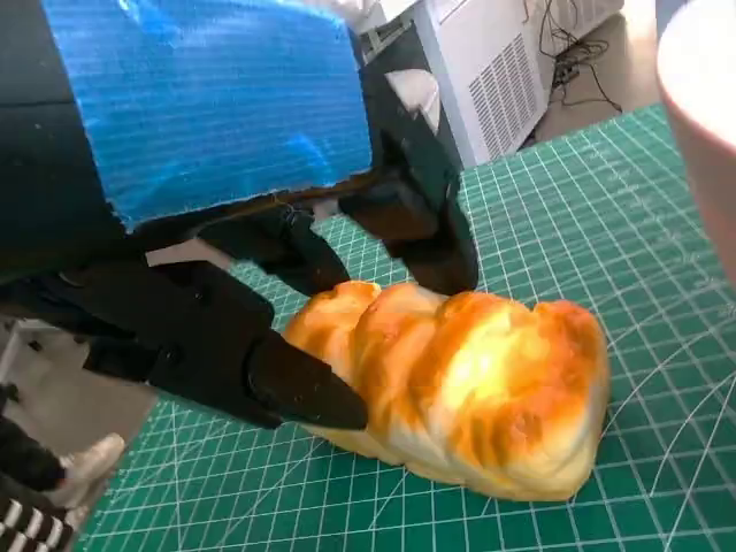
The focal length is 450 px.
Taking depth into account, pixel [476, 143] and pixel [565, 22] are 45.5 inches apart.
Of the two, pixel [710, 522] and pixel [697, 413], the farther is pixel [697, 413].
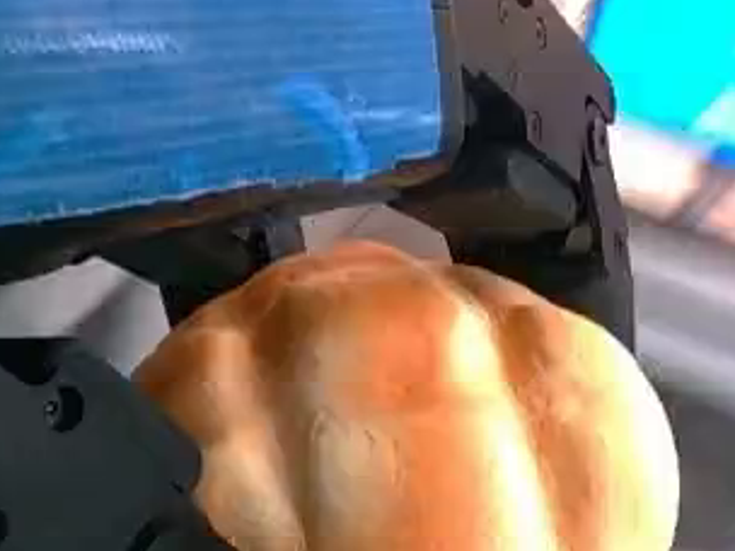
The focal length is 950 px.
Taking depth into account, pixel [354, 496] and pixel [733, 194] are 50.8 inches apart.
Of the two, pixel [354, 496] and pixel [733, 194], the farther is pixel [733, 194].
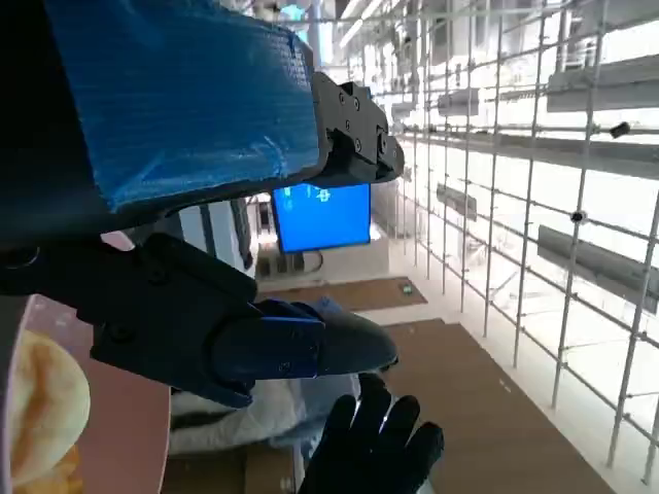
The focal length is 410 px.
Taking depth into account, pixel [589, 109] and pixel [613, 297] are 47.5 inches apart.
Of the two, pixel [75, 435] and pixel [589, 109], the farther is pixel [589, 109].
